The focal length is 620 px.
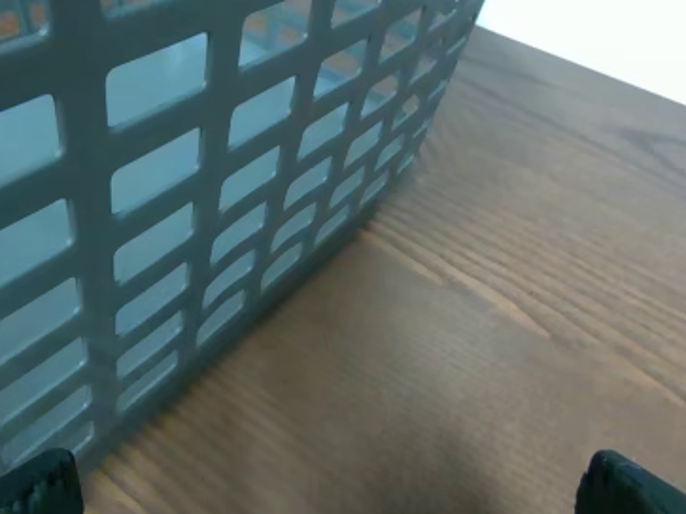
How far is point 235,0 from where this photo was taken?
0.122 m

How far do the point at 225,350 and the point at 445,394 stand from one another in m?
0.101

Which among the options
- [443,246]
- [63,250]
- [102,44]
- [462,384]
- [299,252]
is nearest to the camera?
[102,44]

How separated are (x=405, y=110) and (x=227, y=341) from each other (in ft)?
0.419

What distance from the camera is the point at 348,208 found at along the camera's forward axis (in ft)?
0.915

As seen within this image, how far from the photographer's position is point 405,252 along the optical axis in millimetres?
342

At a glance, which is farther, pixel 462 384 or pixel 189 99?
pixel 462 384

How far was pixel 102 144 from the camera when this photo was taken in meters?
0.114

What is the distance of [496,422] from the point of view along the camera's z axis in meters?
0.273

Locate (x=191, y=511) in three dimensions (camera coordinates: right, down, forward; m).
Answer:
(-0.056, 0.093, 0.221)

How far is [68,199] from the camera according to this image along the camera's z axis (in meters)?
0.115

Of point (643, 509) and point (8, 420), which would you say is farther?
point (8, 420)

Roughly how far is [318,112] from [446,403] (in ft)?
0.498

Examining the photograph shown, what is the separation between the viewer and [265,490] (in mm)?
232

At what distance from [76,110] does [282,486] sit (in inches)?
6.86

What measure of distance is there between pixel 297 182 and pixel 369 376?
0.105 metres

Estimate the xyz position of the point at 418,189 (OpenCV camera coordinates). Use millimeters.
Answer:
(47, -42, 384)

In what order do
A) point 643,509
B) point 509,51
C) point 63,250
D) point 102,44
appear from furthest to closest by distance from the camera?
point 509,51 > point 63,250 > point 102,44 > point 643,509

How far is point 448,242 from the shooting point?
0.354 metres

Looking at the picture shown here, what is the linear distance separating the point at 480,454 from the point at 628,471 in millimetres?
185

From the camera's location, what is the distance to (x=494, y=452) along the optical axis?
26.1 centimetres

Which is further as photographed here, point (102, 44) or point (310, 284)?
point (310, 284)

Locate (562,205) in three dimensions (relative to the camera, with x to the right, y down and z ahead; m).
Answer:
(0.141, -0.033, 0.400)
